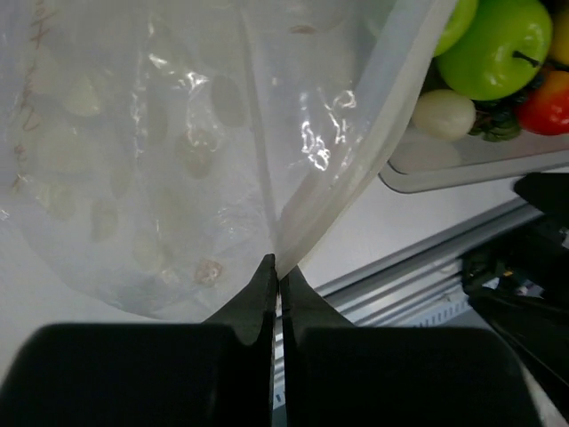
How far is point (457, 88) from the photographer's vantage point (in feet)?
0.986

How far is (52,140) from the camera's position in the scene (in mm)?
250

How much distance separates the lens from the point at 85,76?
0.803 ft

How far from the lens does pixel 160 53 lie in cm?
25.5

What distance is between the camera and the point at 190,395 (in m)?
0.029

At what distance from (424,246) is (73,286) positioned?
0.395m

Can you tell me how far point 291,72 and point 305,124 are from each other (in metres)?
0.045

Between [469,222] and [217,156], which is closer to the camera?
[217,156]

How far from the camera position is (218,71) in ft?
0.897

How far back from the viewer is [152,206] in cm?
29.4

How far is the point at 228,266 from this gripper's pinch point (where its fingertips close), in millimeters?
189

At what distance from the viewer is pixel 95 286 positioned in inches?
12.08

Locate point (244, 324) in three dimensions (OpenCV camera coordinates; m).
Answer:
(-0.009, 0.023, 0.075)

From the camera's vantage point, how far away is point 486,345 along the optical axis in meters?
0.032

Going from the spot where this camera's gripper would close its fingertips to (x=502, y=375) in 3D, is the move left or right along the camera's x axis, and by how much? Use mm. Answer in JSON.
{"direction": "right", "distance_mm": 21}

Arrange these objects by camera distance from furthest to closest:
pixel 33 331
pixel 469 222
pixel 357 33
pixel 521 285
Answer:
pixel 521 285, pixel 469 222, pixel 33 331, pixel 357 33

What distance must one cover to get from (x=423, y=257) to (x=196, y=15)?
14.92 inches

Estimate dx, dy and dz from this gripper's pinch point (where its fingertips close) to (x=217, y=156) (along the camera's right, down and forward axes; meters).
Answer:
(-0.057, -0.071, 0.148)

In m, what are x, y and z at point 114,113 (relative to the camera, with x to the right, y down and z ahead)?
(-0.129, -0.078, 0.259)

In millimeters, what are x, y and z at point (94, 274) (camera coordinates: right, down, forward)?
(-167, 50, 301)

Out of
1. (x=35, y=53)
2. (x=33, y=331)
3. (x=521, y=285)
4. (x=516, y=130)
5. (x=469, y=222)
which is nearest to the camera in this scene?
(x=35, y=53)

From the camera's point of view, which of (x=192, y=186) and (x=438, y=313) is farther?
(x=438, y=313)

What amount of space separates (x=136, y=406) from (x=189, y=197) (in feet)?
0.932

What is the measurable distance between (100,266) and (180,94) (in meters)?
0.162

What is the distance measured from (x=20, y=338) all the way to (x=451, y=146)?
17.19 inches

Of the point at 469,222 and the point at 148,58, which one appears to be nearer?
the point at 148,58

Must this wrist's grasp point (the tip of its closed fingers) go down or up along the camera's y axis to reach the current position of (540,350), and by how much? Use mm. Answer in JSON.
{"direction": "down", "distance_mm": 36}
